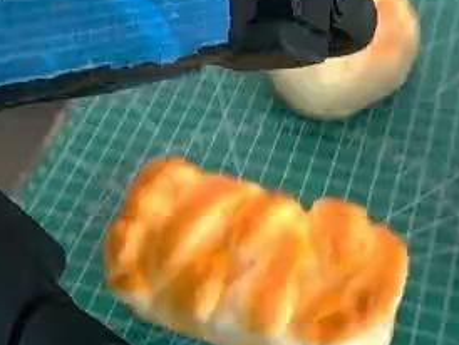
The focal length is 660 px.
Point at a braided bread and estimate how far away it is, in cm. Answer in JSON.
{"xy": [260, 285], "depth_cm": 21.7}
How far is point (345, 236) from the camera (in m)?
0.223
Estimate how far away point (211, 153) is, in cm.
31.0
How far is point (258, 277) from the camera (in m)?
0.218
